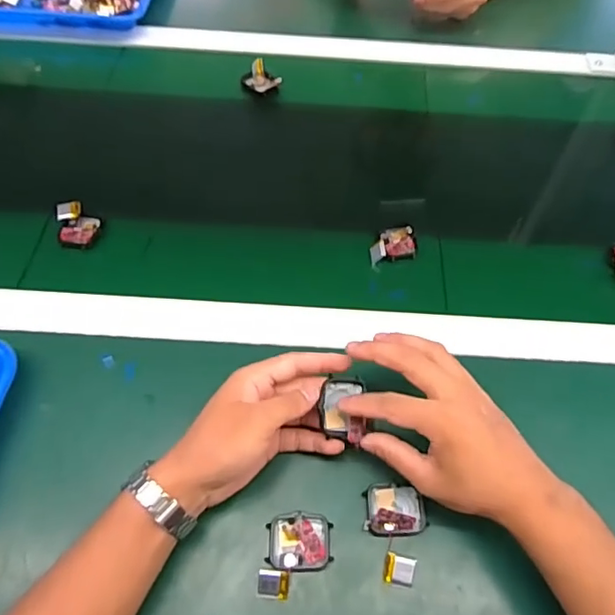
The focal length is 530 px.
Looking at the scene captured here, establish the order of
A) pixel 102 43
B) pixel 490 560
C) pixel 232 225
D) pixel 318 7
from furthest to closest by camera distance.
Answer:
1. pixel 318 7
2. pixel 102 43
3. pixel 232 225
4. pixel 490 560

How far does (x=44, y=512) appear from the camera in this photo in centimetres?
41.4

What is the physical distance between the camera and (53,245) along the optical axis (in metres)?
0.524

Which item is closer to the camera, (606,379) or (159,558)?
(159,558)

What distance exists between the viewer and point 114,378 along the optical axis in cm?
46.3

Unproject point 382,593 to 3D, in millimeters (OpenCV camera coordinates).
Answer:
(54, 203, 381)

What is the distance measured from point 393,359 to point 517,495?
11.9 cm

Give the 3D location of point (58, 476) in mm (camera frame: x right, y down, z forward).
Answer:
(-193, 131, 425)

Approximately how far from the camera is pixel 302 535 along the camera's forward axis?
39.5 centimetres

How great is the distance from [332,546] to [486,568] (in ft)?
0.372

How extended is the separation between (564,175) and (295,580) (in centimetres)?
81.0

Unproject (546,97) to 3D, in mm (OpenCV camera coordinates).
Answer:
(327, -287, 707)

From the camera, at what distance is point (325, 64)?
0.674m

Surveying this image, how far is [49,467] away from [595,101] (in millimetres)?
828

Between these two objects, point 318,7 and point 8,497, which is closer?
point 8,497

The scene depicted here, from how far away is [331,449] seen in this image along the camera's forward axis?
0.408 metres

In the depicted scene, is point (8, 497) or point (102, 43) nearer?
point (8, 497)

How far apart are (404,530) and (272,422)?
5.12 inches

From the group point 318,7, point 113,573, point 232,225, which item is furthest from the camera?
point 318,7

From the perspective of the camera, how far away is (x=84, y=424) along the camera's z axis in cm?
44.4

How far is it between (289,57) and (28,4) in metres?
0.370

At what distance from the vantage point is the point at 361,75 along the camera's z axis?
0.674m

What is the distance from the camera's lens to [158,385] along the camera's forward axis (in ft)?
1.535
